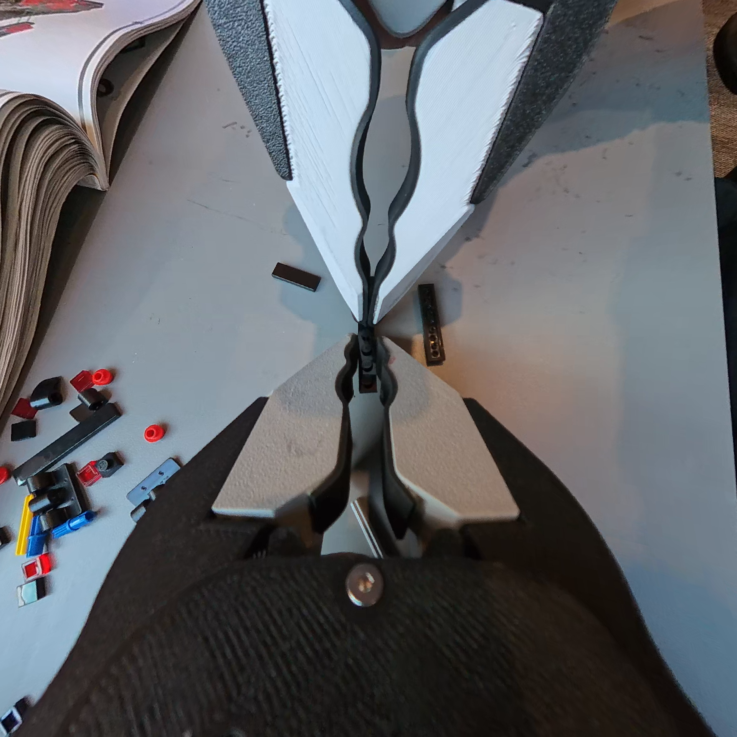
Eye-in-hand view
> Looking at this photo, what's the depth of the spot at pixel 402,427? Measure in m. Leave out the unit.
0.085
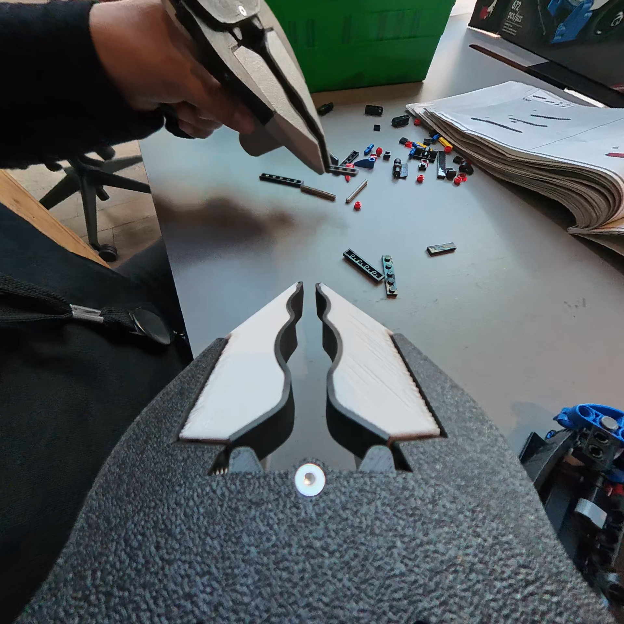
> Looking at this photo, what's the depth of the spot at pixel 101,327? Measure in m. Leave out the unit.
0.179
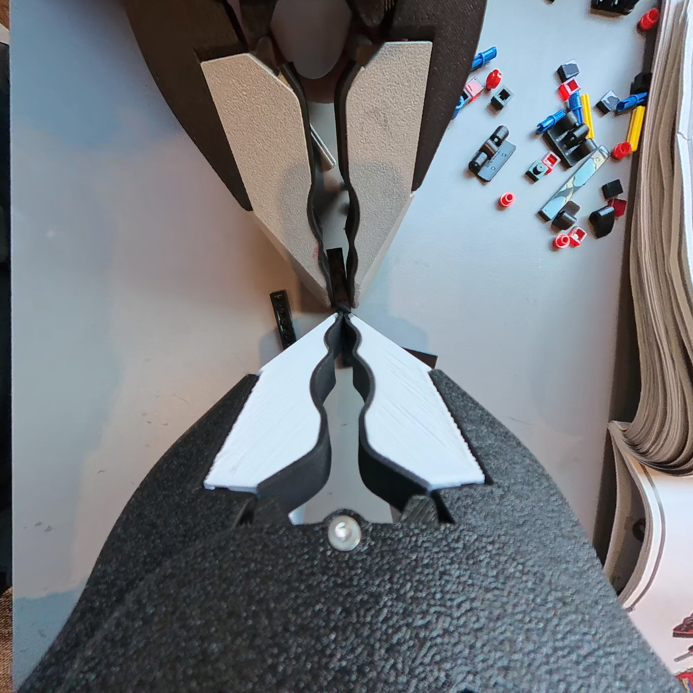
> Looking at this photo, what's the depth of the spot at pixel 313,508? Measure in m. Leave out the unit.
0.168
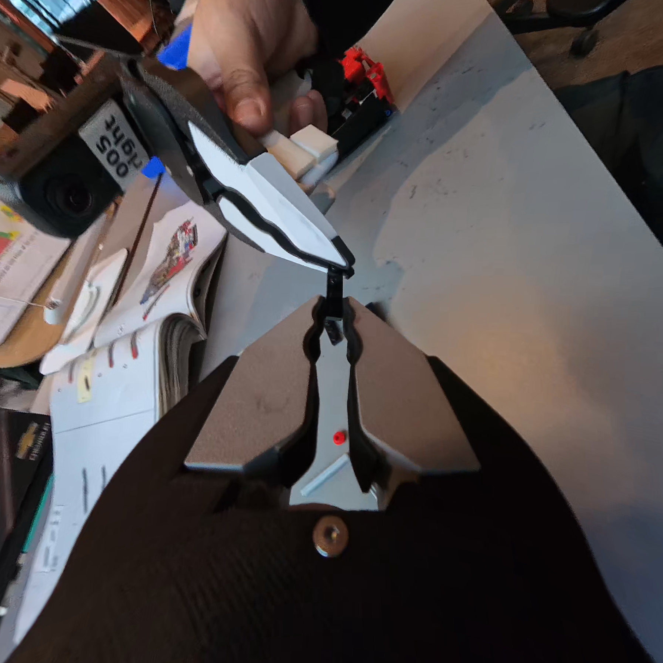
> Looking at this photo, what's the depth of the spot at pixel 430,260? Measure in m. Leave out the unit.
0.207
